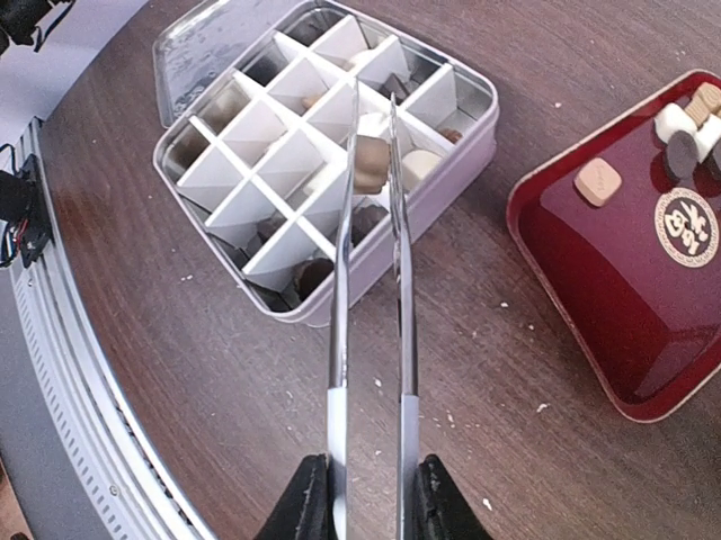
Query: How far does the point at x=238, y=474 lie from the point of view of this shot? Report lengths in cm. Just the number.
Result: 23.8
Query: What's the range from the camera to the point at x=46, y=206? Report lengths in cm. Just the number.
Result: 37.6
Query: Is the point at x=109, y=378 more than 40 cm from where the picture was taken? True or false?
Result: false
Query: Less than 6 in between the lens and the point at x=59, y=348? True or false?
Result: false
